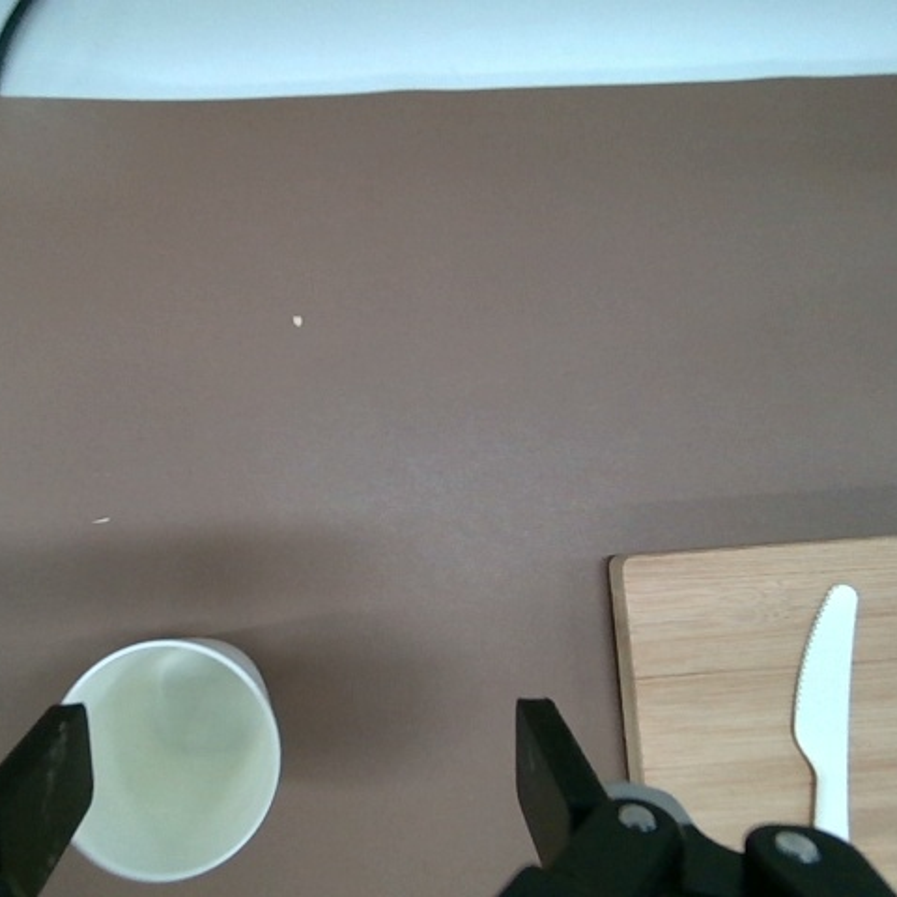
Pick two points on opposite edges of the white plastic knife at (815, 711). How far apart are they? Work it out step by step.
Actual size ≈ 2.5 cm
Edges: (793, 710), (849, 713)
Size in the image = sqrt((849 - 793)^2 + (713 - 710)^2) = 56 px
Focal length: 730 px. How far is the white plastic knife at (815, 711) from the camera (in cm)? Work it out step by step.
Depth = focal length * actual size / size in the image = 730 * 2.5 / 56 = 32.6 cm
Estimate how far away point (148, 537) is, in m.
0.324
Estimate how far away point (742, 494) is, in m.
0.338
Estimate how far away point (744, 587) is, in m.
0.317
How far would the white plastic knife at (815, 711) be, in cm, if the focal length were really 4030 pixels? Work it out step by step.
Depth = focal length * actual size / size in the image = 4030 * 2.5 / 56 = 179.9 cm
